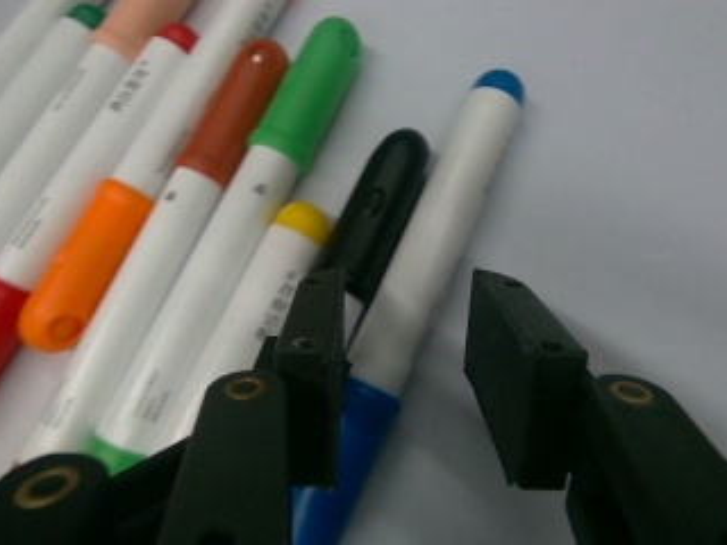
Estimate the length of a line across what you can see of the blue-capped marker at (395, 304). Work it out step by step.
Physical span ≈ 1.3 cm
Edges: (375, 296), (428, 318)
Span in pixels = √((428 − 375)² + (318 − 296)²) = 57 px
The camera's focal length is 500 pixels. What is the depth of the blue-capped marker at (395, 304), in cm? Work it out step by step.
Distance from the camera = focal length × physical span ÷ span in pixels = 500 × 1.3 ÷ 57 = 11.4 cm
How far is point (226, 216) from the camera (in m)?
0.127
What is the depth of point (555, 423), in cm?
7.0
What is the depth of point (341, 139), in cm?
14.5
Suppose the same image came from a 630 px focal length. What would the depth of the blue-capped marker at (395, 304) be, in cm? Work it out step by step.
Distance from the camera = focal length × physical span ÷ span in pixels = 630 × 1.3 ÷ 57 = 14.4 cm
